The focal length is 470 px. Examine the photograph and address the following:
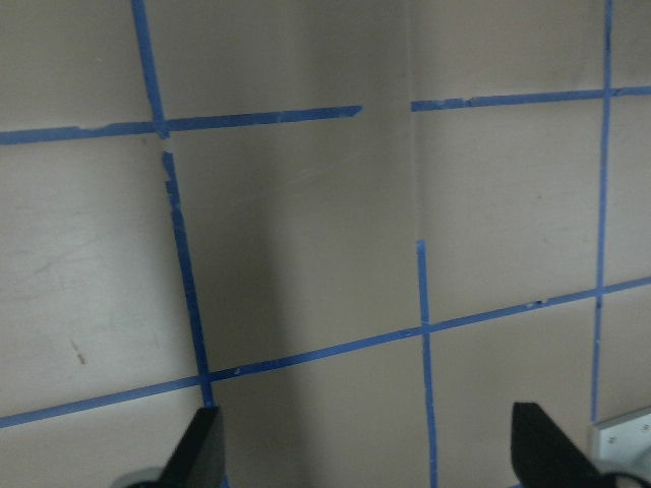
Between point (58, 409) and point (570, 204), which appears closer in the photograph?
point (58, 409)

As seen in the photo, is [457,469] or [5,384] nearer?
[5,384]

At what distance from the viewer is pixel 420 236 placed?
479mm

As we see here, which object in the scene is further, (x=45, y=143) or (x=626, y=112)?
(x=626, y=112)

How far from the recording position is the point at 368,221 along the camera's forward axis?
0.466 m

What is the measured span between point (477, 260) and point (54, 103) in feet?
1.387

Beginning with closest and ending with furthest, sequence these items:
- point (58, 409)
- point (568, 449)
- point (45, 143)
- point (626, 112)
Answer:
1. point (568, 449)
2. point (45, 143)
3. point (58, 409)
4. point (626, 112)

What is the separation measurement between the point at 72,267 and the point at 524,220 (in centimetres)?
44.6

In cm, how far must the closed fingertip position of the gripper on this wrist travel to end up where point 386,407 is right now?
36.6

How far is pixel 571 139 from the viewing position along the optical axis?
49.5 centimetres

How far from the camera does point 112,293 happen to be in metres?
0.430

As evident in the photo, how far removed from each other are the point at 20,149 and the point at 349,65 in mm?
294

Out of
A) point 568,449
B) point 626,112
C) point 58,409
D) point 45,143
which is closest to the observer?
point 568,449

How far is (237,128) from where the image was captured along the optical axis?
0.428 metres

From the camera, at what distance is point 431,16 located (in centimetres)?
44.4

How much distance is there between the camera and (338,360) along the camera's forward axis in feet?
1.589

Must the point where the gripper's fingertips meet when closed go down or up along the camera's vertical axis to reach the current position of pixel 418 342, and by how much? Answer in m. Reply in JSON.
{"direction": "down", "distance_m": 0.046}

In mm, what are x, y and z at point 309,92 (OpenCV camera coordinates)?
(-19, -140, 434)

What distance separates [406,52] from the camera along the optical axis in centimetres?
44.5

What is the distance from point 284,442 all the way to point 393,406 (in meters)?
0.121

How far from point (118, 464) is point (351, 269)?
29.7 centimetres

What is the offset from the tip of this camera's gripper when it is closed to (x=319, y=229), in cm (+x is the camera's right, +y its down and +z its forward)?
(-2.2, -7.2, 29.7)

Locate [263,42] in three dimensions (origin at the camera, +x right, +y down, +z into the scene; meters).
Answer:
(-0.059, -0.180, 0.421)

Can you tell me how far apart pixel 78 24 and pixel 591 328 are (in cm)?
59.8

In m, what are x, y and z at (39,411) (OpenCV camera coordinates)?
(-0.266, 0.154, 0.428)

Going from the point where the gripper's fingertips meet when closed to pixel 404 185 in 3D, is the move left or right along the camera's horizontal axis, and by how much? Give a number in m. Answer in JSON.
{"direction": "right", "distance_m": 0.062}

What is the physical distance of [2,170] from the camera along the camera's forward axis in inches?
15.47
